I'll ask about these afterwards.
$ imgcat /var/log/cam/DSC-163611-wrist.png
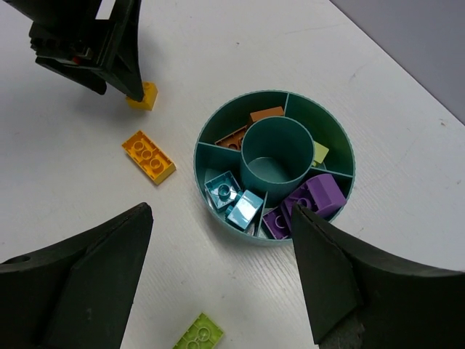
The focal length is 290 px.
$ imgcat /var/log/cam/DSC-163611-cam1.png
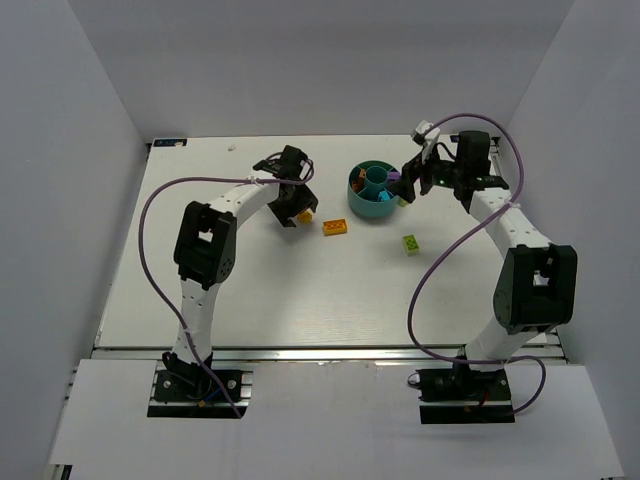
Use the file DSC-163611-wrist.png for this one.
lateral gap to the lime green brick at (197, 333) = 0.028 m to the left
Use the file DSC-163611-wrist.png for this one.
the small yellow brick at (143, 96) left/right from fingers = 0.110 m to the left
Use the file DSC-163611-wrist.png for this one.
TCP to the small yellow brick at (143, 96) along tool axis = 0.231 m
